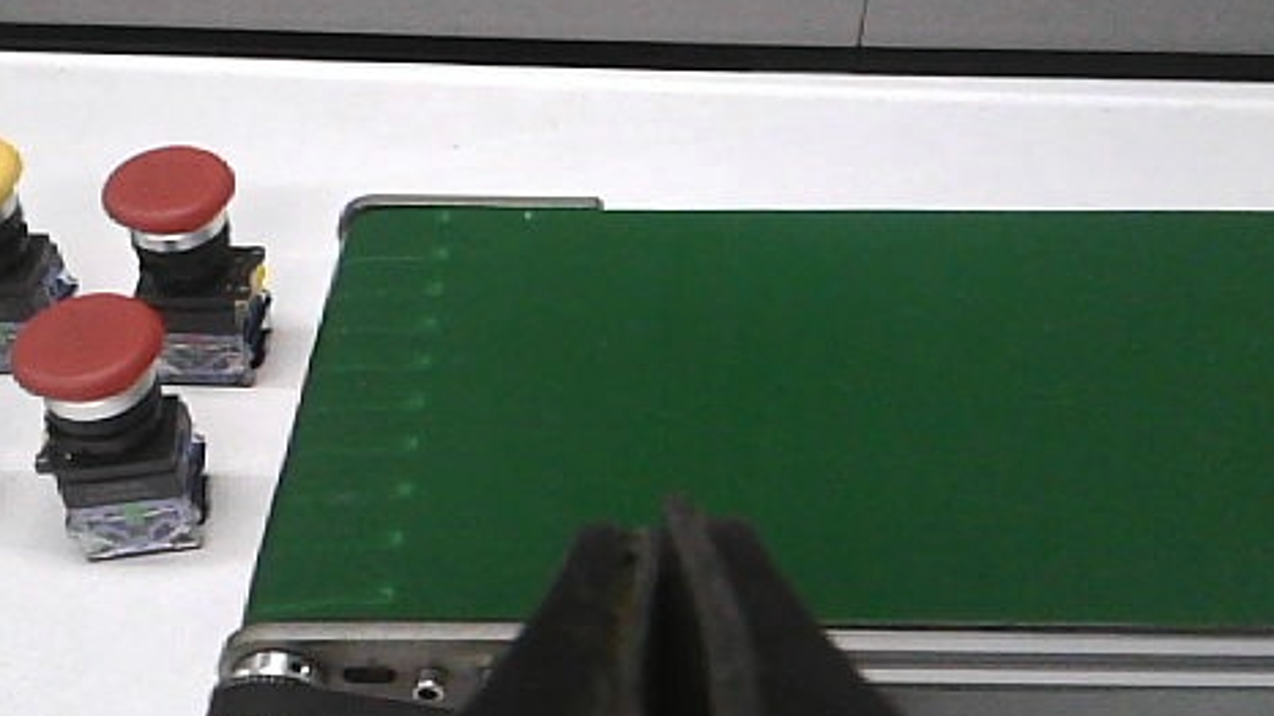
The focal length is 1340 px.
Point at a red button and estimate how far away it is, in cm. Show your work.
Location: (88, 348)
Endpoints: (15, 347), (159, 347)
Apparent span = 159 − 15 = 144 px
Physical span ≈ 3.6 cm
Distance from the camera = focal length × physical span / apparent span = 1340 × 3.6 / 144 = 33.5 cm
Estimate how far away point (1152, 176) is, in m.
0.539
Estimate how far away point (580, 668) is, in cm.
9.1
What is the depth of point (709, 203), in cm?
52.4
